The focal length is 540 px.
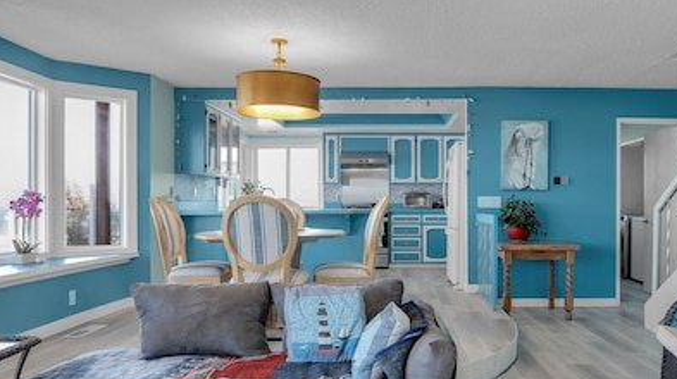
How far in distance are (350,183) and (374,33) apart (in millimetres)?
4836

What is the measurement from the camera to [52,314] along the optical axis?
474cm

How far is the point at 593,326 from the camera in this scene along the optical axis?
15.0 feet

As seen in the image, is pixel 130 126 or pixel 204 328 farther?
pixel 130 126

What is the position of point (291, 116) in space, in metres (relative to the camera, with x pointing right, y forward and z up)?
(-0.33, 4.08, 0.55)

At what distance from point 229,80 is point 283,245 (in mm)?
2832

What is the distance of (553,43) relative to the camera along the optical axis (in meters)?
3.96

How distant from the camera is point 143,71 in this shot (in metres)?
5.51

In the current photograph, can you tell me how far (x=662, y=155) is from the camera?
6007mm

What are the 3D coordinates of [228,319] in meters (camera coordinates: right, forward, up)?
(-0.50, 2.61, -0.61)

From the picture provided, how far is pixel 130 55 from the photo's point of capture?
489 cm

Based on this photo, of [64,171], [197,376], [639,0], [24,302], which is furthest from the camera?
[64,171]

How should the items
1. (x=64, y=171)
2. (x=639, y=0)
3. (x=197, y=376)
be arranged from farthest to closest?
(x=64, y=171) > (x=639, y=0) > (x=197, y=376)

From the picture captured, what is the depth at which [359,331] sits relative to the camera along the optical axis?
2478 millimetres

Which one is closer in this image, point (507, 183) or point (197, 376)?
point (197, 376)

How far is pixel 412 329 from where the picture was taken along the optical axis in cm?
212

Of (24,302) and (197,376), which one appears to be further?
(24,302)

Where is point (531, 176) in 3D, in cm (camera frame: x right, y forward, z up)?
(211, 560, 14)

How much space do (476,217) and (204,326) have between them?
3.81 meters

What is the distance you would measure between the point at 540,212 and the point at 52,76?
4887 mm

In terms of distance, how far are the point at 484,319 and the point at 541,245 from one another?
1.16 m

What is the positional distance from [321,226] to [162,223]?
8.77 ft

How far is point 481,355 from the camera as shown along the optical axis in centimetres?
331
